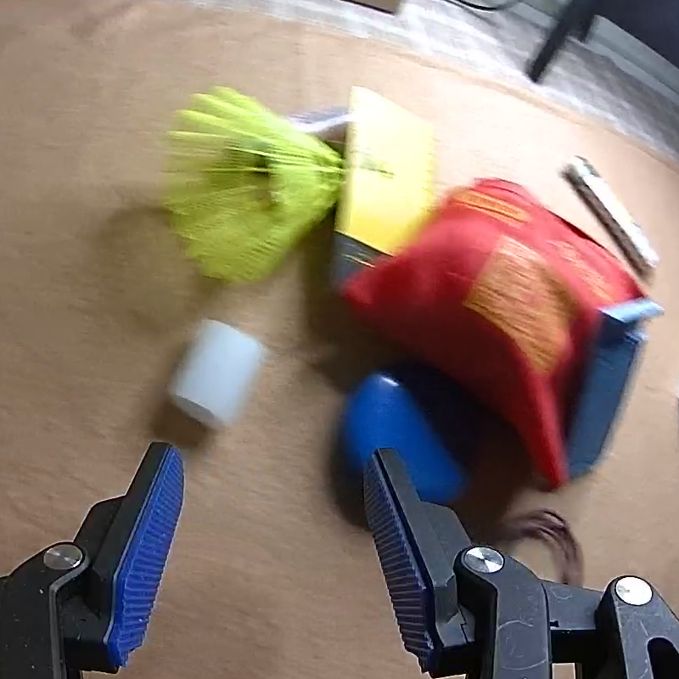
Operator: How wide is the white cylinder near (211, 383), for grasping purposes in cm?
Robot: Probably around 2.3 cm.
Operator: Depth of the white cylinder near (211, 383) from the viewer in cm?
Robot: I'd estimate 15.6 cm.
